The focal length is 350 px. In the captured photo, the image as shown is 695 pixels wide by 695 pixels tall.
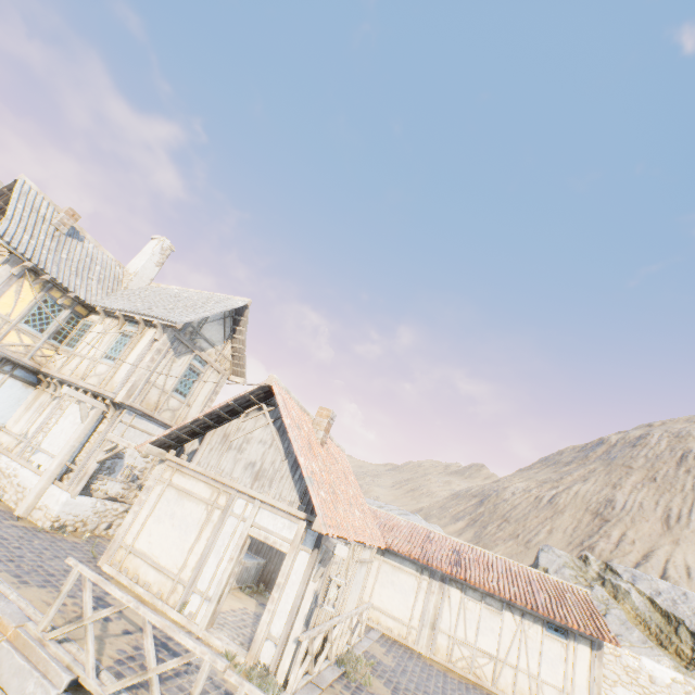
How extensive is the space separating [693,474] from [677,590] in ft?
146

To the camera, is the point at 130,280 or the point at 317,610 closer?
the point at 317,610

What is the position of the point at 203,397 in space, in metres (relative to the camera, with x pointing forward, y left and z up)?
(15.04, 6.23, -2.19)

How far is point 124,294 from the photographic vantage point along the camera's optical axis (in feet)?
51.4

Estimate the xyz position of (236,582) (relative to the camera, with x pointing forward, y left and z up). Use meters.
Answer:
(11.74, 3.76, -7.94)

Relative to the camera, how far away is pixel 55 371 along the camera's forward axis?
42.7ft

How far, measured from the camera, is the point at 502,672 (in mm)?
12828

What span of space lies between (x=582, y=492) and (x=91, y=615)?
6739cm

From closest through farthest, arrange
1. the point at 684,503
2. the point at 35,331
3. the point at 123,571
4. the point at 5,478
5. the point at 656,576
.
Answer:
1. the point at 123,571
2. the point at 5,478
3. the point at 35,331
4. the point at 656,576
5. the point at 684,503

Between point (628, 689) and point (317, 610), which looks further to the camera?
point (628, 689)

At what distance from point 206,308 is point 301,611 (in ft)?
35.6

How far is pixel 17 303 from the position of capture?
485 inches

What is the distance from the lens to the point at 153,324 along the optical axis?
42.8 feet

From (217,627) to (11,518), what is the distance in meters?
6.83

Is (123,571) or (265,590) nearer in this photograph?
(123,571)

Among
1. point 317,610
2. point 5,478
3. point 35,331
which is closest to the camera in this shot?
point 317,610

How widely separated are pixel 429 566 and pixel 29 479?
50.1 ft

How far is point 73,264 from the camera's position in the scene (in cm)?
1412

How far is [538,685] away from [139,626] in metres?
13.8

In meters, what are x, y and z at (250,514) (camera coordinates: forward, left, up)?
(8.90, 2.49, -4.27)

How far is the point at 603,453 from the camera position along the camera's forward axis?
71.9m

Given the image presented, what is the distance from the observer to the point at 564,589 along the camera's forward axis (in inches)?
600

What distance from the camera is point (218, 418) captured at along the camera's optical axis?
10.2 meters
